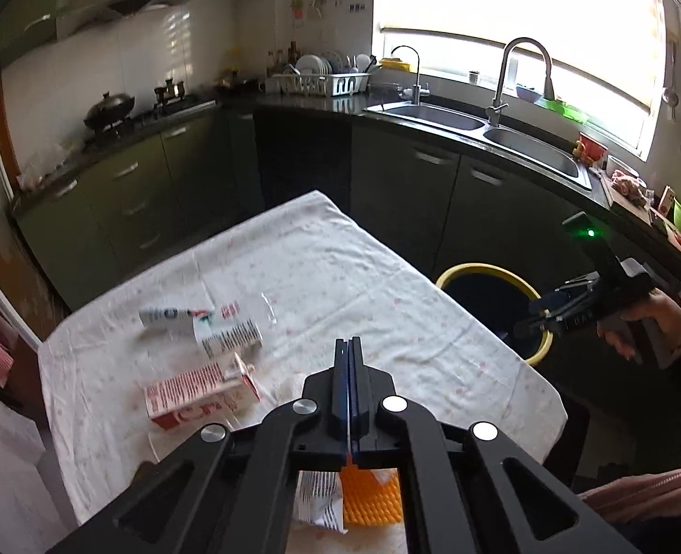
[INFO] estimated depth of the surface at <473, 162> (mm): 705
[INFO] estimated depth of the surface at <209, 74> (mm): 1482
[INFO] estimated depth of the surface at <254, 312> (mm): 296
[INFO] estimated depth of the surface at <212, 97> (mm): 1370
[INFO] estimated depth of the surface at <311, 77> (mm): 1146
